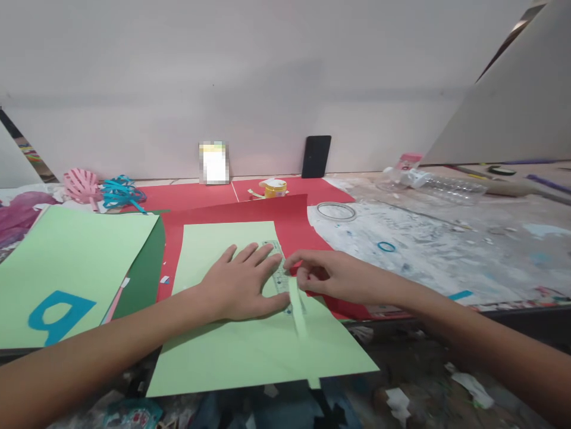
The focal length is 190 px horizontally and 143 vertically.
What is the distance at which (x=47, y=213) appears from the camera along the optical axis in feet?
0.880

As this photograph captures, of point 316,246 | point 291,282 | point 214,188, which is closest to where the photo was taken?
point 291,282

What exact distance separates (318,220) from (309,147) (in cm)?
32.6

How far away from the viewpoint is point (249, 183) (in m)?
0.578

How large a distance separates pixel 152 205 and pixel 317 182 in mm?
501

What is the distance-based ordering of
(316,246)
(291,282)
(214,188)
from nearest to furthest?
(291,282) → (316,246) → (214,188)

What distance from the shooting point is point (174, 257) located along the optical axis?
0.957 ft

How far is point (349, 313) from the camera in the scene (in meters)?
0.272

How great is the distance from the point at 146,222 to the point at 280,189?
1.093 ft

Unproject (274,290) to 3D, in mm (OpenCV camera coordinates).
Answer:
(-17, 144, 277)

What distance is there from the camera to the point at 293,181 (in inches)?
25.18

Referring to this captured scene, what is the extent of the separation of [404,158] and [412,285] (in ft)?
1.524

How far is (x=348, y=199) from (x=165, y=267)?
478mm

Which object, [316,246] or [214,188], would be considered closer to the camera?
[316,246]

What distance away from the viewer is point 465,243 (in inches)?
17.75

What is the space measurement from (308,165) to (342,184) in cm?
13.0

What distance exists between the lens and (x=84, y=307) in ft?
0.623

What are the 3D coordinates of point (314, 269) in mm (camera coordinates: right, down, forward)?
(40, 108, 302)

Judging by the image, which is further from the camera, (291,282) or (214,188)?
(214,188)

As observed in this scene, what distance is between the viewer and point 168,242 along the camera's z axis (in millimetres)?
314

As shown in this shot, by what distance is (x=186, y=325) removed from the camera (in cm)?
17.6

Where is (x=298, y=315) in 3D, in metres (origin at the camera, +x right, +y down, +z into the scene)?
(0.011, 0.136, 0.203)
